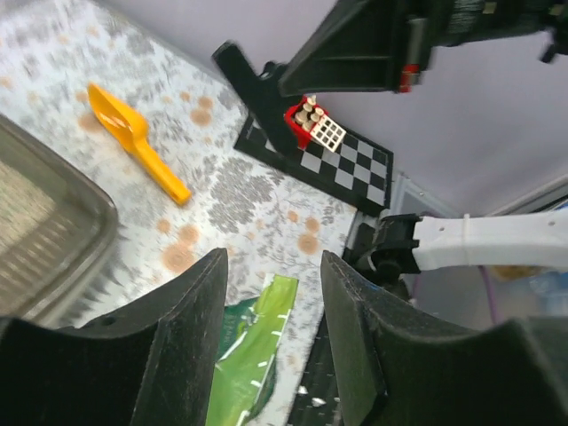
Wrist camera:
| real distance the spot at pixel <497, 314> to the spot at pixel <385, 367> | 79 centimeters |
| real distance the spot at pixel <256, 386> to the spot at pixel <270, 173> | 43 centimeters |
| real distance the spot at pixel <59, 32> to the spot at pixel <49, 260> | 47 centimeters |
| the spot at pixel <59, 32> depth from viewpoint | 61 centimeters |
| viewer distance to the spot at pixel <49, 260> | 37 centimeters |
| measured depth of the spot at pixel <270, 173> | 64 centimeters |
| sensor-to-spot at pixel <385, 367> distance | 6 centimeters |
